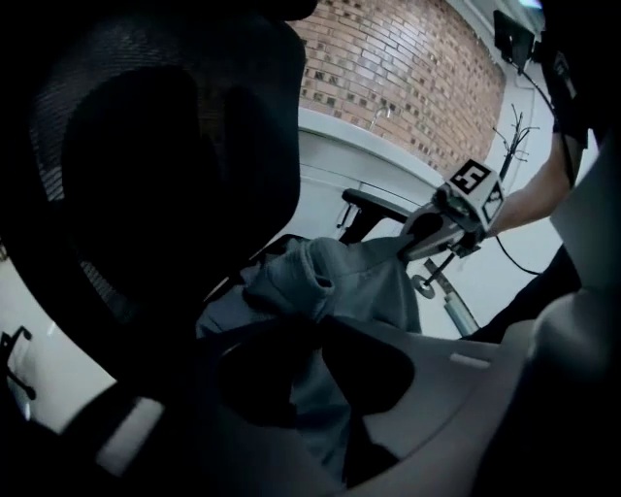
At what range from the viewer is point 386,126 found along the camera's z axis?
25.88 inches

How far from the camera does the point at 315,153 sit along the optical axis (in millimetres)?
383

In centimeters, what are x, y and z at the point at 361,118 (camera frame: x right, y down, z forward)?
(28.4, -70.8, 62.6)

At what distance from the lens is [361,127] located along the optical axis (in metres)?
0.661

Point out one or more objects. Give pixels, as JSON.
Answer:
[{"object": "garment", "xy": [330, 282]}]

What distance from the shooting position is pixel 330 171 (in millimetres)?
423

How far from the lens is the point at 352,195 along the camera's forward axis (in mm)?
343

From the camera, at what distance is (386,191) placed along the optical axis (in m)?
0.478

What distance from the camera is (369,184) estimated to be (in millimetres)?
459

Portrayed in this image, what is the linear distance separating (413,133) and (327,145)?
0.835 metres

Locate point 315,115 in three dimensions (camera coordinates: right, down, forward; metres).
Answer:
(0.015, -0.323, 0.284)

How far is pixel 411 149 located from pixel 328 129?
33.41 inches

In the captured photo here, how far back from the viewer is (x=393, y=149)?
335mm
